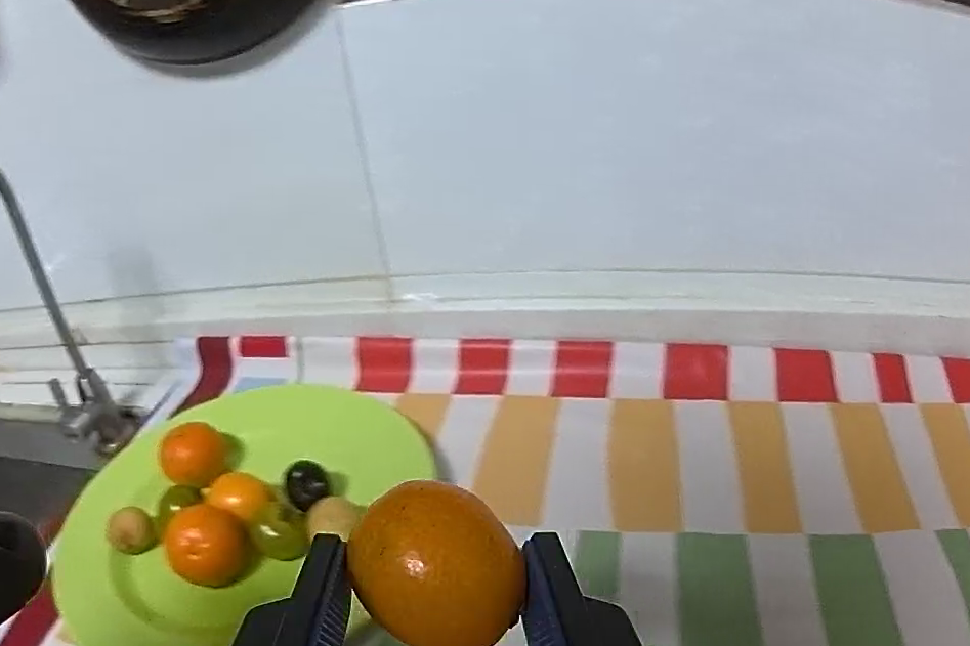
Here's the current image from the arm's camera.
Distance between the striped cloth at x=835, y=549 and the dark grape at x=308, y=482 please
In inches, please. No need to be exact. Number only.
11

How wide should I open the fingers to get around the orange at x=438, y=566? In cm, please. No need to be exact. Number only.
3

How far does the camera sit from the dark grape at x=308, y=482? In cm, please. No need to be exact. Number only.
32

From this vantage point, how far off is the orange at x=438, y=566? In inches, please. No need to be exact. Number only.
4

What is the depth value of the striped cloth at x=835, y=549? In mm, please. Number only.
255

